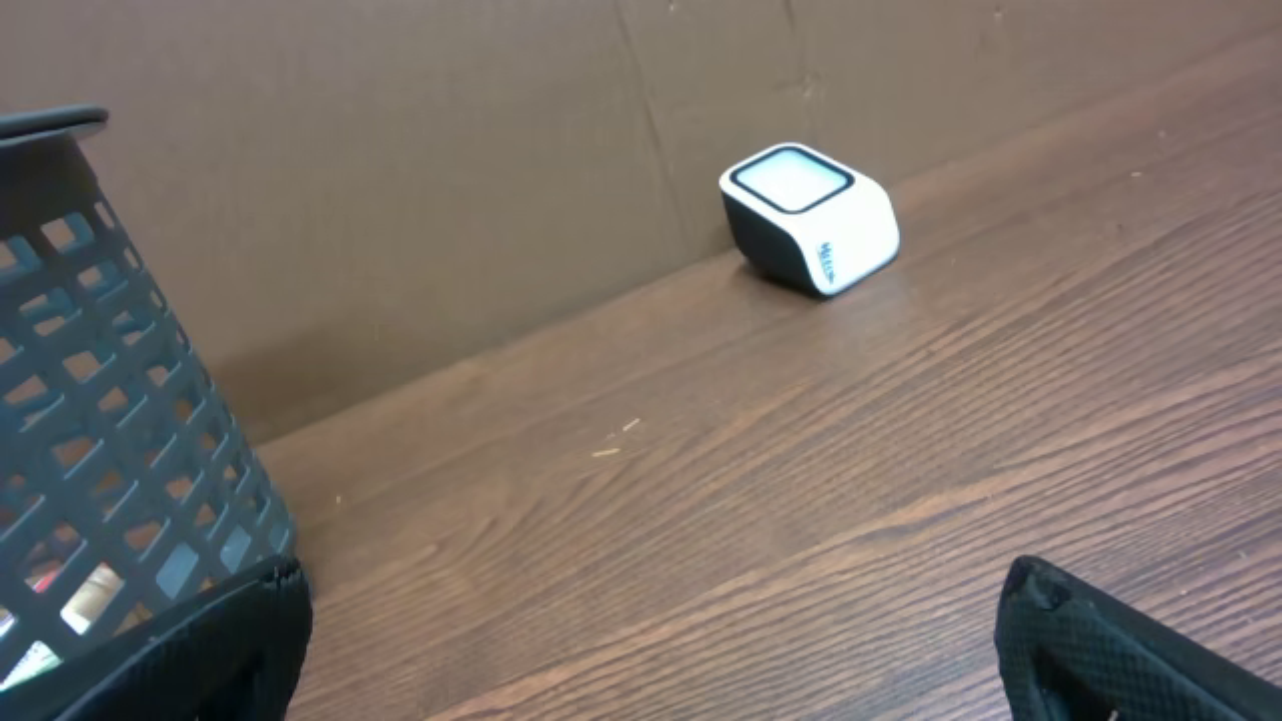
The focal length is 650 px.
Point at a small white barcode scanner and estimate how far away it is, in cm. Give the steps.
Pixel: (808, 209)
Edge pixels: (742, 251), (876, 184)
Size in pixels = √((876 - 742)² + (251 - 184)²) = 150 px
True size ≈ 11.8 cm
Depth = focal length · true size / size in pixels = 650 · 11.8 / 150 = 51.1 cm
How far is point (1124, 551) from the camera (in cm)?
25.4
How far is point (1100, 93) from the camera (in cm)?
65.1
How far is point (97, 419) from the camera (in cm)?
26.5
